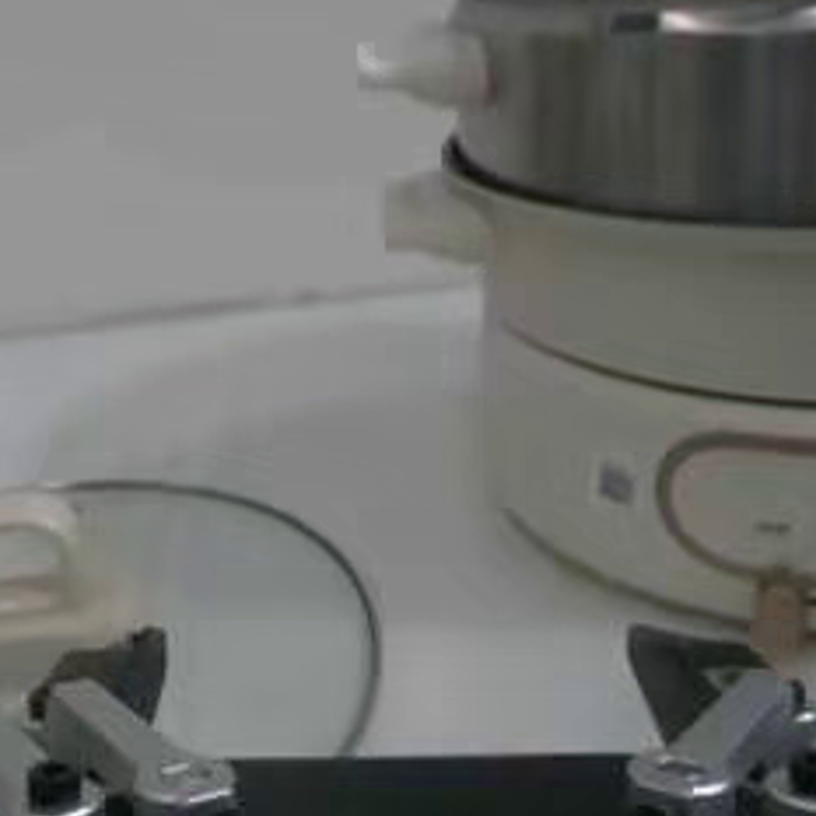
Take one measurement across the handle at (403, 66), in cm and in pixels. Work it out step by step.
Real size ≈ 4.5 cm
Edge pixels: (358, 66), (485, 66)
Size in the image = 485 - 358 = 127 px
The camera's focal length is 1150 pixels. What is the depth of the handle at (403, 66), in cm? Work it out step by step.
Depth = focal length * real size / size in the image = 1150 * 4.5 / 127 = 40.7 cm
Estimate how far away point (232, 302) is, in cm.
77.4
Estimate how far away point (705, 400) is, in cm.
36.9
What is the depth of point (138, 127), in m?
0.727
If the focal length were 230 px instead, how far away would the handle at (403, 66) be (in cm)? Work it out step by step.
Depth = focal length * real size / size in the image = 230 * 4.5 / 127 = 8.1 cm
